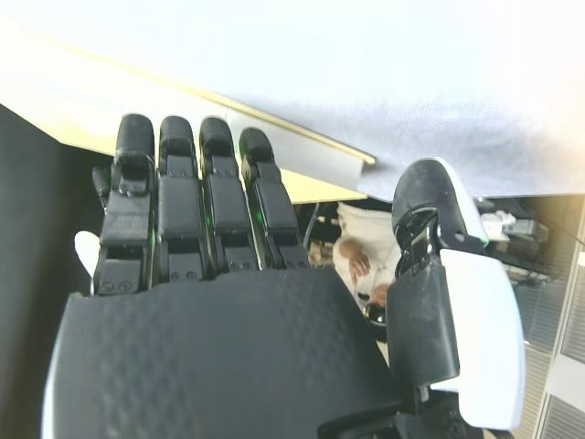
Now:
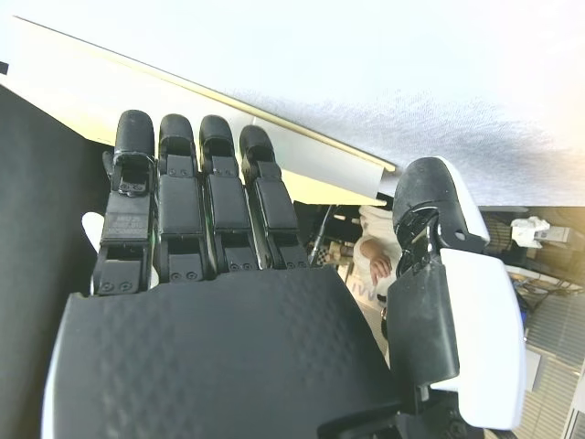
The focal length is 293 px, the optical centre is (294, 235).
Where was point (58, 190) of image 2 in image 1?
[34, 196]
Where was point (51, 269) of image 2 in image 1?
[28, 276]
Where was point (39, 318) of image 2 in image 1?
[17, 326]
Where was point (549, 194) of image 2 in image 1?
[499, 183]
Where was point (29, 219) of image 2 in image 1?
[4, 226]
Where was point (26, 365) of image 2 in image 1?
[4, 375]
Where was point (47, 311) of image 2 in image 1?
[24, 319]
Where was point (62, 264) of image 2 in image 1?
[39, 271]
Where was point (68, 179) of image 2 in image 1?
[43, 185]
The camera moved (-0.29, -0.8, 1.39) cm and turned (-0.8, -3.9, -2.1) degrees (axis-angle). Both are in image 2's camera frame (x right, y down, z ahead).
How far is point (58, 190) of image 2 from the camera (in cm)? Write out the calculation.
Same point in image 1: (34, 196)
Lens distortion: too large to triangulate
Estimated depth ≈ 33.5 cm
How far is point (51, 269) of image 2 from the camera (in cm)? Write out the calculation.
Same point in image 1: (28, 276)
Lens distortion: too large to triangulate
Estimated depth ≈ 33.9 cm
